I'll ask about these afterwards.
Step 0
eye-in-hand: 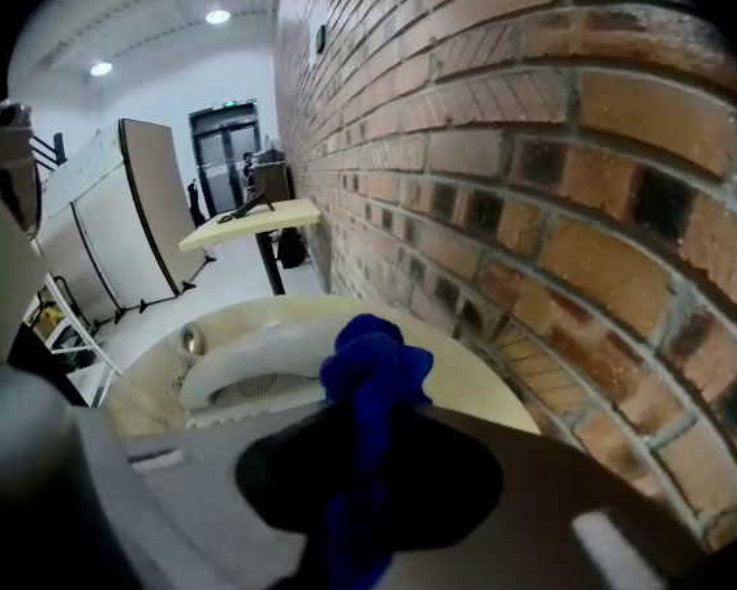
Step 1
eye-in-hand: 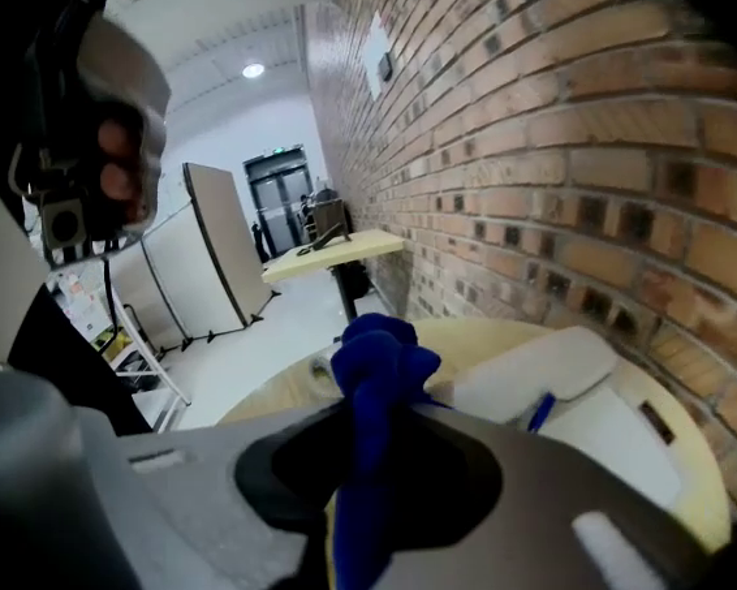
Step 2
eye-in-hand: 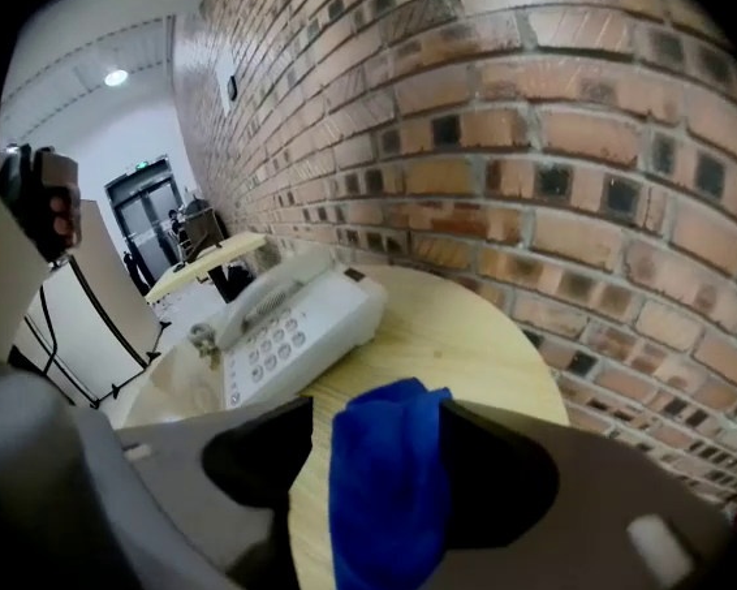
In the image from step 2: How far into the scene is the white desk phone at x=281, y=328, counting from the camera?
21.1 cm.
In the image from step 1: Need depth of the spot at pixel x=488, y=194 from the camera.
35.3 cm.
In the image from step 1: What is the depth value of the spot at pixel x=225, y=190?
194.0 cm.
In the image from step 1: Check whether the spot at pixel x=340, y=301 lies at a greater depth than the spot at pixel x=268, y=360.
Yes.
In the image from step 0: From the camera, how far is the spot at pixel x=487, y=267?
20.1 cm.
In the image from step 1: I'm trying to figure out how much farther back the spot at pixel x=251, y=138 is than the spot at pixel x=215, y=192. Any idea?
266.0 cm.
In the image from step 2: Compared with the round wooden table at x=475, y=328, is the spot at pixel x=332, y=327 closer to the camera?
Yes.
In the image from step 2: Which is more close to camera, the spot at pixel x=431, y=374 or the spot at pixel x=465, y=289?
The spot at pixel x=431, y=374.
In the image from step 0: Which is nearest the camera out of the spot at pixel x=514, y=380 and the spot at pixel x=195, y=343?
The spot at pixel x=514, y=380.
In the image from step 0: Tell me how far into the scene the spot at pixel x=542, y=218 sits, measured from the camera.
13.0 cm.
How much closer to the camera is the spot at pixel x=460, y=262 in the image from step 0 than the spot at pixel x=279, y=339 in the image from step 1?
141.0 cm.
